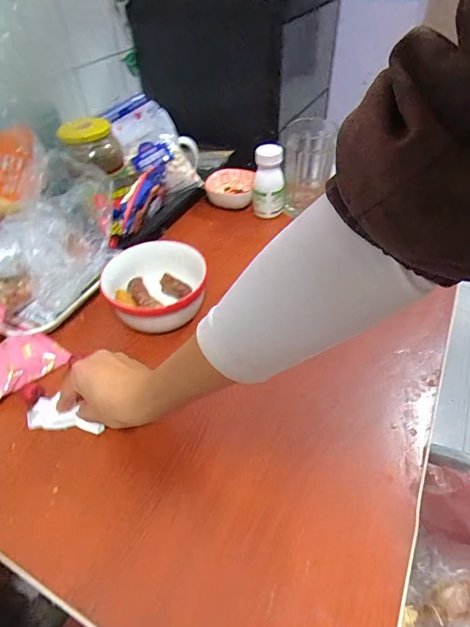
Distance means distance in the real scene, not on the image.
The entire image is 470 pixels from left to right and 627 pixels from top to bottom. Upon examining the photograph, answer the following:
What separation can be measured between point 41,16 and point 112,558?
2.332 feet

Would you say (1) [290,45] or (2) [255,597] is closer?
(2) [255,597]

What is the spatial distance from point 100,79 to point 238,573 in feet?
2.827

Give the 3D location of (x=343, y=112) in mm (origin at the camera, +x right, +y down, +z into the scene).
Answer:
(276, -514, 995)

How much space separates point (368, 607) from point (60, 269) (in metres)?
0.435

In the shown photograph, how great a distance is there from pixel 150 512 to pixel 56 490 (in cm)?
8.9

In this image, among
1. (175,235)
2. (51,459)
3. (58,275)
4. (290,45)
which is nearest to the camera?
(51,459)

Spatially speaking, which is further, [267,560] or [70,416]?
[70,416]

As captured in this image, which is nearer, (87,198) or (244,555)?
(244,555)

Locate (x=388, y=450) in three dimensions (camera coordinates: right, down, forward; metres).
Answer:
(0.145, 0.129, 0.368)

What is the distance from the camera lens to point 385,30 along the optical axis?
3.273ft

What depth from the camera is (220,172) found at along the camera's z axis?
0.681 metres

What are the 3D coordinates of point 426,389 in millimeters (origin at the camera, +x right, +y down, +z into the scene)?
(202, 80, 412)

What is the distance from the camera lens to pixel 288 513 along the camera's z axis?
339 mm

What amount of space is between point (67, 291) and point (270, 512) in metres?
0.331

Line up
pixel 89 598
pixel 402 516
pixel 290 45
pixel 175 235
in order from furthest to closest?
pixel 290 45 → pixel 175 235 → pixel 402 516 → pixel 89 598

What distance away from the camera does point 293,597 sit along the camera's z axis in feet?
0.953

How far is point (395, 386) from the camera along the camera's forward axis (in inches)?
16.28

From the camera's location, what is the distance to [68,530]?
0.327 metres

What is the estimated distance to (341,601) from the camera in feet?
0.938

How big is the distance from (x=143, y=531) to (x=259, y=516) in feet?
0.323

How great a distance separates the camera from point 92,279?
48.6 cm

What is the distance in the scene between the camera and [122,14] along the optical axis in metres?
0.684
